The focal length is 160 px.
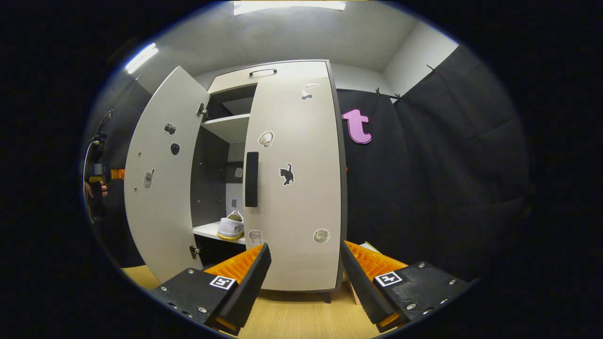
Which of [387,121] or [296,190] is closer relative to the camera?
[296,190]

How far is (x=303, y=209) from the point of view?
36.4 centimetres

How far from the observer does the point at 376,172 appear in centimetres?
83.5

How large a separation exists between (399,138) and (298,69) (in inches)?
31.75

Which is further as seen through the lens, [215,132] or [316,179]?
[215,132]

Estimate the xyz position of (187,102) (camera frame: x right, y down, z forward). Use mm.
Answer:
(-393, -275, 349)

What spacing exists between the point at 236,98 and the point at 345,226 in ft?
2.265

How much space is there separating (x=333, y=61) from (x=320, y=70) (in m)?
1.804

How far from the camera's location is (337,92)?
3.105 ft

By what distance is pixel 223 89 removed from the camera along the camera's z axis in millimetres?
461

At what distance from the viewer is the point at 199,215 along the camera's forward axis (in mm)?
472

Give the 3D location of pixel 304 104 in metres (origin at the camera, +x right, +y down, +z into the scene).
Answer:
(0.005, -0.236, 0.413)

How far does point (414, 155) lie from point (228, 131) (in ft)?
3.524

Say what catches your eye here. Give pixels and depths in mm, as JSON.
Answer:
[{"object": "cabinet", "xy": [264, 75], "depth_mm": 465}]

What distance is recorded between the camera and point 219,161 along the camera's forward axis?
2.139 ft

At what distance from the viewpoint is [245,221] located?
0.364m

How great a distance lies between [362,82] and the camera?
1.510 m

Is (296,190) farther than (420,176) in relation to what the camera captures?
No
